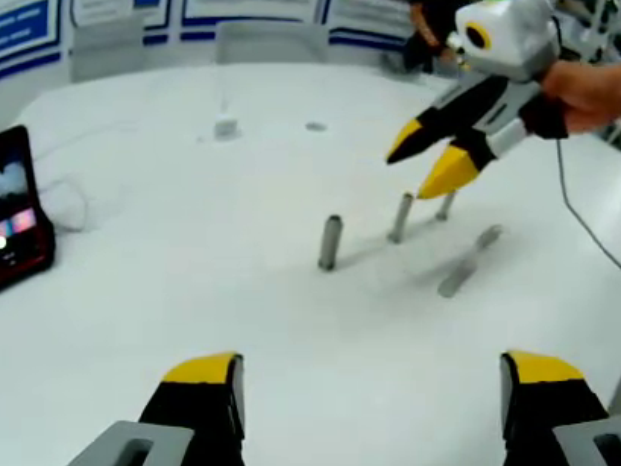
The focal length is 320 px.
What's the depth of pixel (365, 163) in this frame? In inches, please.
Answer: 18.8
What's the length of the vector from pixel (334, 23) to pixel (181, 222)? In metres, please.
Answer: 2.285
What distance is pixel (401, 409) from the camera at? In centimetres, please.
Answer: 19.7
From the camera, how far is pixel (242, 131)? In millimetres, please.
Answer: 518
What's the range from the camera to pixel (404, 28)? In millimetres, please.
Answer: 2250
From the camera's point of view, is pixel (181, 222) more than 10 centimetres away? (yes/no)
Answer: yes
